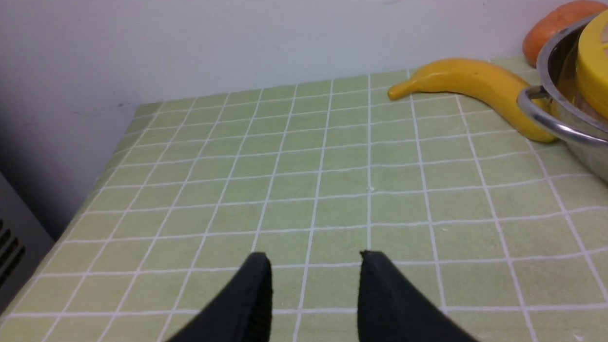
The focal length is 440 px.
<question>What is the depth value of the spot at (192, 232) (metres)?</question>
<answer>0.358 m</answer>
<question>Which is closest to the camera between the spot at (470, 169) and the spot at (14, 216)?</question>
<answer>the spot at (470, 169)</answer>
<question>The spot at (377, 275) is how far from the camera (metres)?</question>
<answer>0.099 m</answer>
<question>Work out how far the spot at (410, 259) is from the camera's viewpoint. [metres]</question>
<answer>0.302 m</answer>
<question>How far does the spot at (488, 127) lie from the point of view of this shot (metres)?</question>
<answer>0.409 m</answer>
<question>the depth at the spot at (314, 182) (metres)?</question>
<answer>0.385 m</answer>
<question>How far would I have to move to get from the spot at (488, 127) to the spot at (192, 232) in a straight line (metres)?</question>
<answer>0.281 m</answer>
